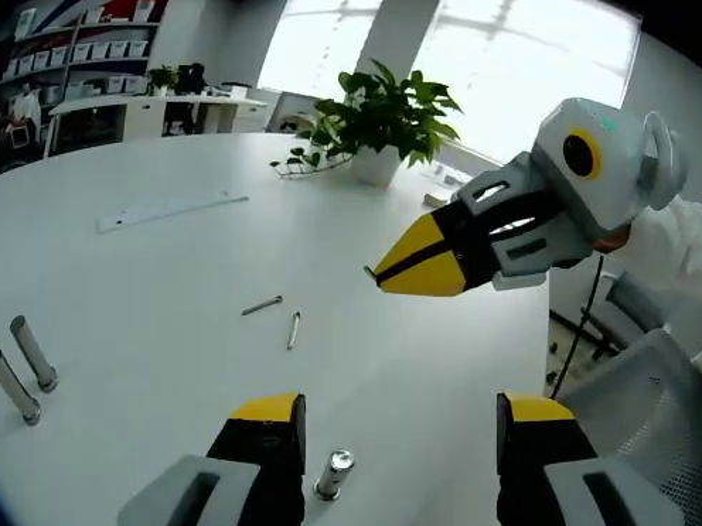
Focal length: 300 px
- closer one (the loose metal pin at [333, 471], the spot at pixel [222, 222]): the loose metal pin at [333, 471]
- closer one (the spot at pixel [299, 143], the spot at pixel [483, 383]): the spot at pixel [483, 383]
- closer one (the spot at pixel [303, 101], the spot at pixel [409, 147]): the spot at pixel [409, 147]
